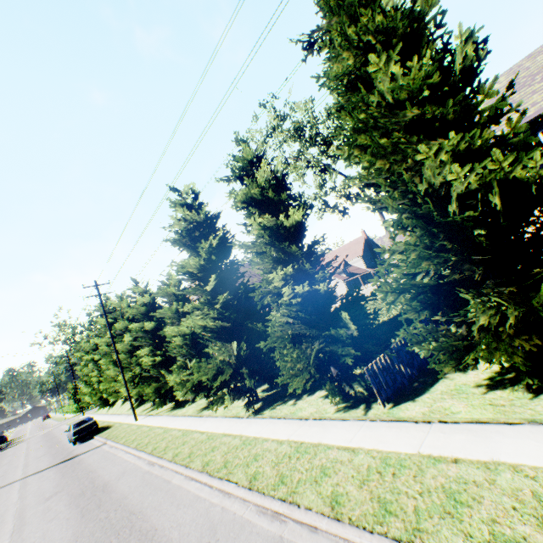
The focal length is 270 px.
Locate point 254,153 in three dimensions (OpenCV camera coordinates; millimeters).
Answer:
(-689, -4653, 10750)

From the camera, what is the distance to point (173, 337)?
57.1 feet

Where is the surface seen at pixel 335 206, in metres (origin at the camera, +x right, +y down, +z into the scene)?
(6.68, -6.77, 28.31)

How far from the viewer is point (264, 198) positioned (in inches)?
397

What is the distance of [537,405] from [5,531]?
17.6 metres

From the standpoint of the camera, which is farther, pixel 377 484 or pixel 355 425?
pixel 355 425

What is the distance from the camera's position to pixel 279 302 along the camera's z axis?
30.7ft

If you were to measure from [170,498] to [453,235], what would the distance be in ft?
33.3

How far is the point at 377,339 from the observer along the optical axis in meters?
9.23

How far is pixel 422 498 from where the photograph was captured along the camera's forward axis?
4406 millimetres

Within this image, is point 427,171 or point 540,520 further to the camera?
point 427,171

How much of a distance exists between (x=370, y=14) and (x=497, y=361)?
8.02 metres

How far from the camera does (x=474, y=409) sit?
630 cm

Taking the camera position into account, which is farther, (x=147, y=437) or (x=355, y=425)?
(x=147, y=437)

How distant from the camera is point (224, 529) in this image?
571 cm

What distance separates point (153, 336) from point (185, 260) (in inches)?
480

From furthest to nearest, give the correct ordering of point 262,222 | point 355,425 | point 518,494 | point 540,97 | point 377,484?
point 540,97, point 262,222, point 355,425, point 377,484, point 518,494

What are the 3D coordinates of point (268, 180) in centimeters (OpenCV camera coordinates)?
(-11, -336, 1000)

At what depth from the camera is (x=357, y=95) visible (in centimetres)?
714

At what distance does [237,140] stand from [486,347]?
10.5 meters

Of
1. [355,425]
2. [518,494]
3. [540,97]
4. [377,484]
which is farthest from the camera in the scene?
[540,97]

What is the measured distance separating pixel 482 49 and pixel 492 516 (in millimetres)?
9126

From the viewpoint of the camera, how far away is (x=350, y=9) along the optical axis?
21.6 ft
